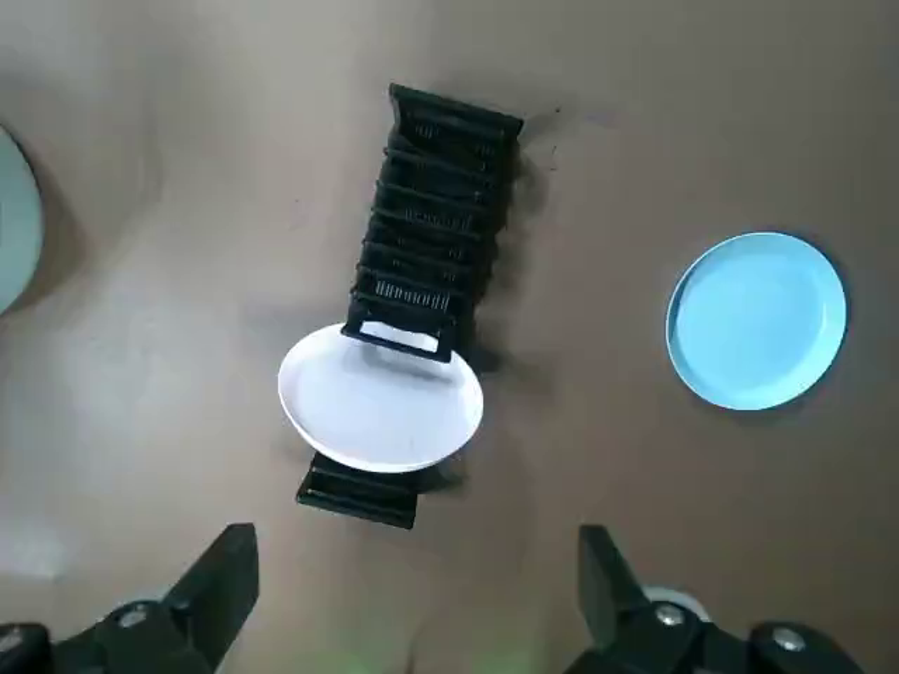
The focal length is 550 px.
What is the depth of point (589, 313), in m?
0.573
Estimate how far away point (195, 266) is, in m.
0.565
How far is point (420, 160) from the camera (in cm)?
50.8
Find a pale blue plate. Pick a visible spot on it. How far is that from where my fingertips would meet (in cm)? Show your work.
Where the fingertips would meet: at (421, 529), depth ≈ 15.6 cm
Pale blue plate: at (756, 309), depth ≈ 56.7 cm
Ahead = object depth − fingertip depth = 56.7 − 15.6 = 41.1 cm
Right of the fingertips ≈ 32.9 cm
Down from the fingertips ≈ -8.6 cm
Total distance = √(ahead² + right² + down²) = √(41.1² + 32.9² + (-8.6)²) = 53.3 cm
